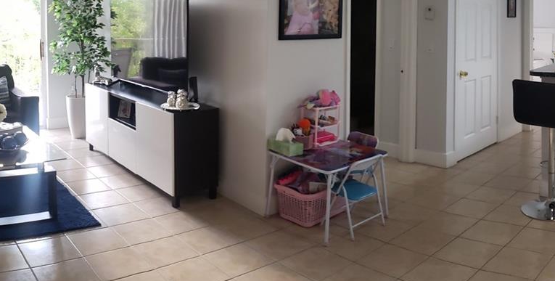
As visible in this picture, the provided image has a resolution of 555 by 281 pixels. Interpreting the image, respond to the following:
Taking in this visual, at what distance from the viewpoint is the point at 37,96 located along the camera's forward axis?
6463 millimetres

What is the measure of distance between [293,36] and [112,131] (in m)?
2.23

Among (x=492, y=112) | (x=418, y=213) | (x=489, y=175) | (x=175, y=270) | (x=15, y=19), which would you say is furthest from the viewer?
(x=15, y=19)

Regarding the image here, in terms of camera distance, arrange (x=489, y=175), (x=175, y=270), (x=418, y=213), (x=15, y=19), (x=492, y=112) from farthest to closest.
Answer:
1. (x=15, y=19)
2. (x=492, y=112)
3. (x=489, y=175)
4. (x=418, y=213)
5. (x=175, y=270)

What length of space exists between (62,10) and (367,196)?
4.24 m

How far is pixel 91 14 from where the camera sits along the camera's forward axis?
22.0 feet

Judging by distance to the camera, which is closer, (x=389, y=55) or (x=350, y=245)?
(x=350, y=245)

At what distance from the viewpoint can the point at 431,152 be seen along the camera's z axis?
5621mm

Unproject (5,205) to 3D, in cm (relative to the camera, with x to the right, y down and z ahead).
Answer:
(-195, 45, 479)

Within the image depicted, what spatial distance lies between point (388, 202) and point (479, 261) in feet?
3.73

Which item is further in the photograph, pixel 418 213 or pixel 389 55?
pixel 389 55

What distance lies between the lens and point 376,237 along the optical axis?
4.00 meters

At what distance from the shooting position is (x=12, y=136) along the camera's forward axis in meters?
4.67

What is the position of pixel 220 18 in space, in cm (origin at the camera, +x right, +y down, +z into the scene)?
(-42, -91, 471)

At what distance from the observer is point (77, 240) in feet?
13.2

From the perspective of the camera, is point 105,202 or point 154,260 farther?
point 105,202

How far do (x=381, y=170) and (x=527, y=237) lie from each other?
1025mm

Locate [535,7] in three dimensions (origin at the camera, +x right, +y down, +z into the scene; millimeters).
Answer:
(3458, -1771, 8178)

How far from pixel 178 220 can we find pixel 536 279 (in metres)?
2.29

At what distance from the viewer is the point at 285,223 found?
4.29m

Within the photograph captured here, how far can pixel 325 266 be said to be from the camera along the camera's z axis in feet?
11.8

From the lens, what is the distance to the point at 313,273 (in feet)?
11.5

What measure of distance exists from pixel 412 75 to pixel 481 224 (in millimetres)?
1820
